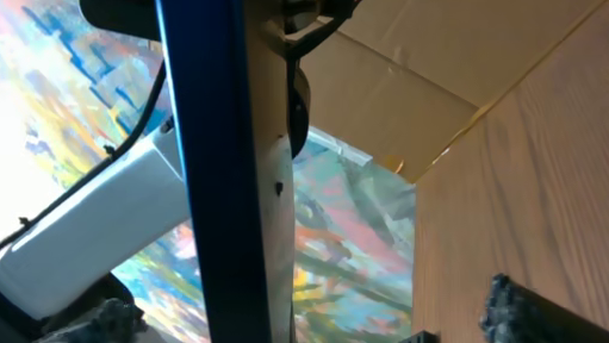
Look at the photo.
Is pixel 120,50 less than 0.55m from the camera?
No

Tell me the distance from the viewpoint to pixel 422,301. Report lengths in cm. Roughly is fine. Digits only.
59

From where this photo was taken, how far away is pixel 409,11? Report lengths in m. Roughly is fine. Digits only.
0.59

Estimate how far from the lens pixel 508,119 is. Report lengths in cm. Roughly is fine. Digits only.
60

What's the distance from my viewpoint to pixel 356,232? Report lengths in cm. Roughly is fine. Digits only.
100

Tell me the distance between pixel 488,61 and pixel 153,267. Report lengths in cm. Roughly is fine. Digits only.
127

